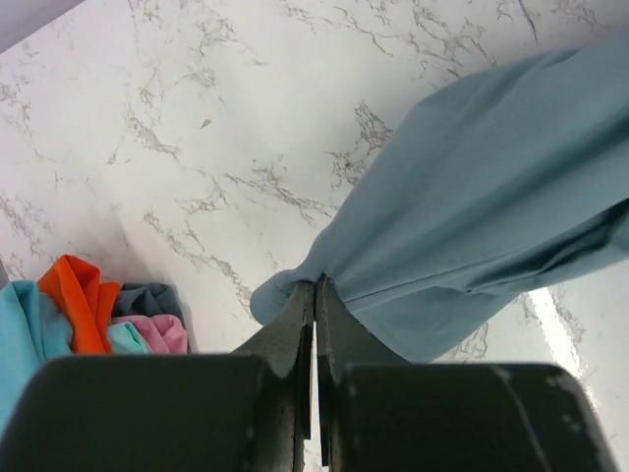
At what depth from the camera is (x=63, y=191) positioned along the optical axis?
1.347 feet

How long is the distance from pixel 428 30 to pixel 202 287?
12.47 inches

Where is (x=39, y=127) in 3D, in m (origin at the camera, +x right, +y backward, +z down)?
(-0.302, -0.411, -0.119)

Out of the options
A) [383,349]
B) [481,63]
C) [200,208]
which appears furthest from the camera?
[200,208]

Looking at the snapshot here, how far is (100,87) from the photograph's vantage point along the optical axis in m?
0.394

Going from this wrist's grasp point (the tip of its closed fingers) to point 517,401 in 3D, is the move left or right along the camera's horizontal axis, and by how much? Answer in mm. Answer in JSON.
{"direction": "right", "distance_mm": 18}

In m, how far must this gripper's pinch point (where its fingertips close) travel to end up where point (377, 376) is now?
0.117

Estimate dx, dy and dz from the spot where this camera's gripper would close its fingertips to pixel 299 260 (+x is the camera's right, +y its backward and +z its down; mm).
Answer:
(-18, -217, 3)

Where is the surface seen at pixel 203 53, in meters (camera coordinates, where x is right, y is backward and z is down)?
(-0.113, -0.370, -0.178)

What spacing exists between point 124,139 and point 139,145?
18 millimetres

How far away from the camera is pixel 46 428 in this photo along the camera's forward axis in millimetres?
31

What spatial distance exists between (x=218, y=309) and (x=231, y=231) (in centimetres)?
7.9

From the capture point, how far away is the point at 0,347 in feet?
0.964

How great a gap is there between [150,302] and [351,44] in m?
0.305

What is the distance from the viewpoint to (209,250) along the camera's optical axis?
0.383 meters

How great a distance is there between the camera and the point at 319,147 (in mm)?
355

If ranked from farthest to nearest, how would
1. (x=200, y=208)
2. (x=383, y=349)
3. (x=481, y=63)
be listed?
(x=200, y=208)
(x=481, y=63)
(x=383, y=349)

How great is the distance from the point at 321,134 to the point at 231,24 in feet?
0.454

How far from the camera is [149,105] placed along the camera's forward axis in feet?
1.262

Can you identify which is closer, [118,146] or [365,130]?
[365,130]

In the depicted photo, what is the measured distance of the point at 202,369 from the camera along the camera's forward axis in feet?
0.111

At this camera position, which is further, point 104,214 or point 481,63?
point 104,214

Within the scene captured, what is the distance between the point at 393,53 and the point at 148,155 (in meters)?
0.256

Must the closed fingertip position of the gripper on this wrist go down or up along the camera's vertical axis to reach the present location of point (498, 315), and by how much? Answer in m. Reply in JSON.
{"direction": "down", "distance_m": 0.049}

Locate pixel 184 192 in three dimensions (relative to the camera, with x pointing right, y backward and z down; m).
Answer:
(-0.136, -0.384, -0.045)

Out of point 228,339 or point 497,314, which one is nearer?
point 497,314

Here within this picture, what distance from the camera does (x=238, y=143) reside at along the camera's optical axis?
14.56 inches
